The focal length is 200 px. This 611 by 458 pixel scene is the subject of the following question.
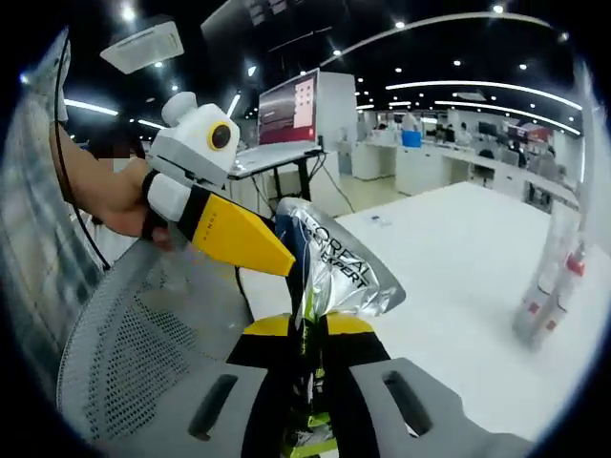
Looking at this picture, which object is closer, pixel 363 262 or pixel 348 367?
pixel 348 367

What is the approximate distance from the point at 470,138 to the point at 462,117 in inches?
24.86

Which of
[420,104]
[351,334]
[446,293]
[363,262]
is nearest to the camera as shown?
[351,334]

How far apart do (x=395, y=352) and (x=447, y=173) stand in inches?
111.26

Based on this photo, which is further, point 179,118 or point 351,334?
point 179,118

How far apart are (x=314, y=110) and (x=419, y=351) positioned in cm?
57.3

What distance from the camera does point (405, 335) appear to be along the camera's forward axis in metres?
0.208

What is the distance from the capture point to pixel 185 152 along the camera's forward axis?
130mm

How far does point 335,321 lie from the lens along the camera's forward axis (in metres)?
0.093

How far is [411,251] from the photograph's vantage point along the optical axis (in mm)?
371

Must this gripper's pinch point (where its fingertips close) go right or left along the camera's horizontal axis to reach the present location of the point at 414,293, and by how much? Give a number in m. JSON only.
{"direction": "right", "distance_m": 0.155}

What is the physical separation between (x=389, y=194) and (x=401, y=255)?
2791 millimetres

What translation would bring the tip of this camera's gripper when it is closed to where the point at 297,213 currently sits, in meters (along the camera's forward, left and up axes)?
(0.000, 0.018, 0.063)

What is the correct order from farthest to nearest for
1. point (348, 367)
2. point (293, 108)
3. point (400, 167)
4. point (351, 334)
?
point (400, 167) > point (293, 108) > point (351, 334) > point (348, 367)

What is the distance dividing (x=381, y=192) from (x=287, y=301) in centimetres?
302.4

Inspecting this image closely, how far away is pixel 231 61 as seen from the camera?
107.77 inches

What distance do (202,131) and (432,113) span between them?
21.277 ft

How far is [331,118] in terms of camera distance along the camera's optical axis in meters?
4.174

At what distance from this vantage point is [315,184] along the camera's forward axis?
2.041 metres

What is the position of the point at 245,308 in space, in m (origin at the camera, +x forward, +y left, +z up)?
(0.279, 0.094, -0.127)

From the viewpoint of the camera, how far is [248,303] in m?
0.291

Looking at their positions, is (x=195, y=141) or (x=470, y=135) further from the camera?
(x=470, y=135)

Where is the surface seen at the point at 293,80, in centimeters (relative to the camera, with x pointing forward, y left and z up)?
(52.3, 4.4, 46.1)

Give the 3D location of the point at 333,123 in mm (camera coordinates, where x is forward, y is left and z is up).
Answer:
(4220, -603, 2348)

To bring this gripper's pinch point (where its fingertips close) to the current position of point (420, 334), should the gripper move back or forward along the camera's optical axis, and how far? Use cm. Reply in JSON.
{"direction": "forward", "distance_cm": 7.5}

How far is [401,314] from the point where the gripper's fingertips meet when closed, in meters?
0.177

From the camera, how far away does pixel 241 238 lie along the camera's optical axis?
0.092m
